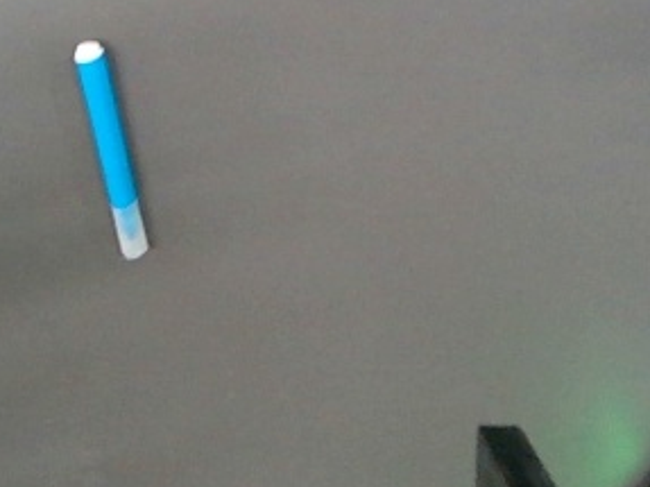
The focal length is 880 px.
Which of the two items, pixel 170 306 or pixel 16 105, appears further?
pixel 170 306

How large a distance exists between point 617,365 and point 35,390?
38.4 cm

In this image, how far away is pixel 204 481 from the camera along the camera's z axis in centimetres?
63.9

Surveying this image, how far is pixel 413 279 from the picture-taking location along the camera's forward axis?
549 mm

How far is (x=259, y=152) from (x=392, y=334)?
156 millimetres

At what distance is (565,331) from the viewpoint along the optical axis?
22.81 inches

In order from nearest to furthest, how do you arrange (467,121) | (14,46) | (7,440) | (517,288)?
(14,46) → (467,121) → (517,288) → (7,440)

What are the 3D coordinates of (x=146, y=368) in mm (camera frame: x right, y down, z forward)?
(-118, 81, 577)

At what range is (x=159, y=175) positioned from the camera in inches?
19.59

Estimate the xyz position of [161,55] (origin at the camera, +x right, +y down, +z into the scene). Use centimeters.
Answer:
(-8.7, -10.0, 45.6)

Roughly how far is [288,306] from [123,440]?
0.531 feet

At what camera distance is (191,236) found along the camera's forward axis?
52.2 centimetres

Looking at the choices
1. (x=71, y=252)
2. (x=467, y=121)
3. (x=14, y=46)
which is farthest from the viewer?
(x=71, y=252)

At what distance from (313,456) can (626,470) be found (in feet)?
0.729

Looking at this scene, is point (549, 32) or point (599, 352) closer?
point (549, 32)

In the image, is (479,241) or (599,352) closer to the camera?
(479,241)

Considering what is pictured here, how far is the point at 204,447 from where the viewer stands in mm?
621

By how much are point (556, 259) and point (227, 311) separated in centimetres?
20.4

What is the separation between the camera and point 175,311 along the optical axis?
0.552 meters

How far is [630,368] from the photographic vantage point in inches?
23.62

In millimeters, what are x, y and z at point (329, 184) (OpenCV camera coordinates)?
(2, -35, 507)

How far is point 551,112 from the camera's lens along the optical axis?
49.0 cm

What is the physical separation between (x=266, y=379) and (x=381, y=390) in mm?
77
